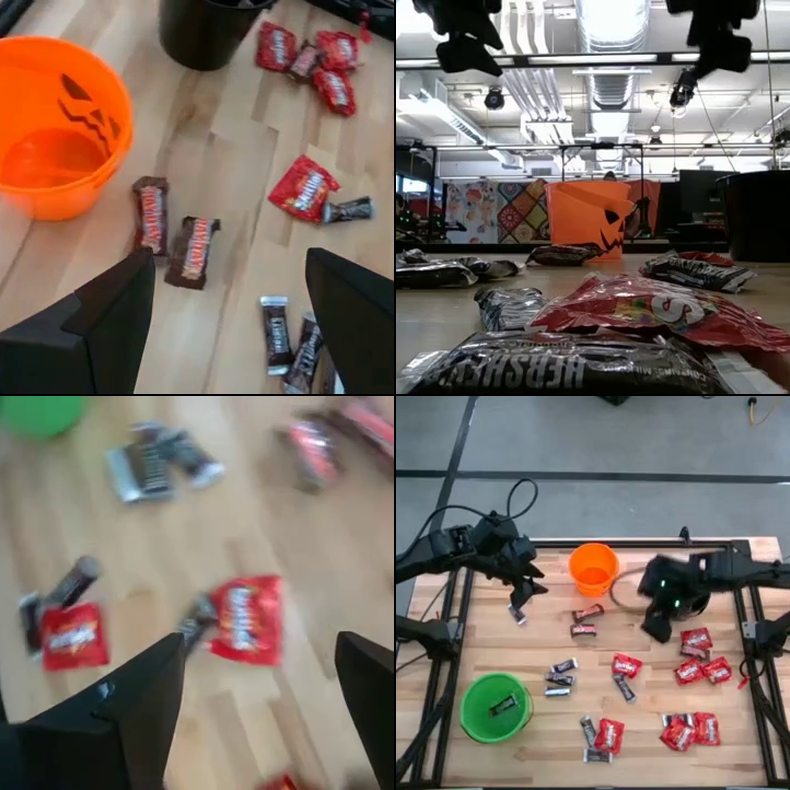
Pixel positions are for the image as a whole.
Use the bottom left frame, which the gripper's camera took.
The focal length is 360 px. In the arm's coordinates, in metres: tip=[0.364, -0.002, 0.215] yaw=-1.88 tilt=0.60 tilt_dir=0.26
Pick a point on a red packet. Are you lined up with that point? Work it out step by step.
Red packet: at (243, 619)
Going straight down, the gripper lands at: (335, 644)
Offset right in the image: about -0.078 m
Offset up in the image: about 0.022 m
Image right, in the arm's axes = (cos(yaw), sin(yaw)) = (cos(-1.88), sin(-1.88)) = (-0.304, -0.953)
Image up, in the arm's axes = (-sin(yaw), cos(yaw)) = (0.953, -0.304)
Move = offset right * image right + offset up * image up = -0.078 * (-0.304, -0.953) + 0.022 * (0.953, -0.304) = (0.045, 0.068) m
Goal = tip + move = (0.364, -0.002) + (0.045, 0.068) = (0.409, 0.066) m
Length of the move = sqrt(0.045^2 + 0.068^2) = 0.082 m
Lined up (within 0.02 m)? 0.082 >= 0.02, so no
